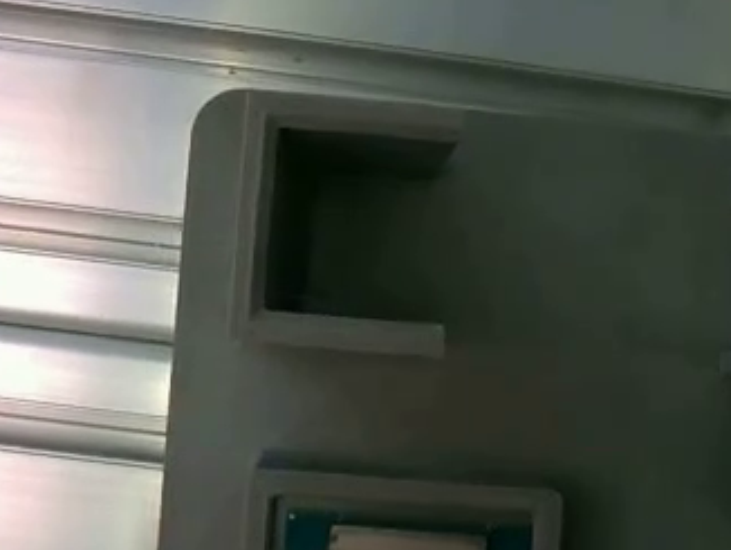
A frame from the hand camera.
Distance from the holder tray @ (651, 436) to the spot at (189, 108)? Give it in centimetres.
11.2
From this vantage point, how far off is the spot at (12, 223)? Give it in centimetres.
17.8
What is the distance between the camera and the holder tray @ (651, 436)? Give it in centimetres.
17.3
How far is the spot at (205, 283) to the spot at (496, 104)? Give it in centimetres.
6.9
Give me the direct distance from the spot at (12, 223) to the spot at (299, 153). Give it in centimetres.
6.5
